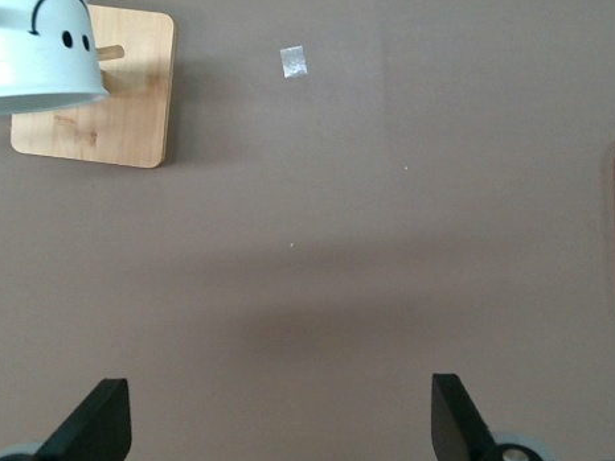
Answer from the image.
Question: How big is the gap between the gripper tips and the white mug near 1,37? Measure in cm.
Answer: 22.5 cm

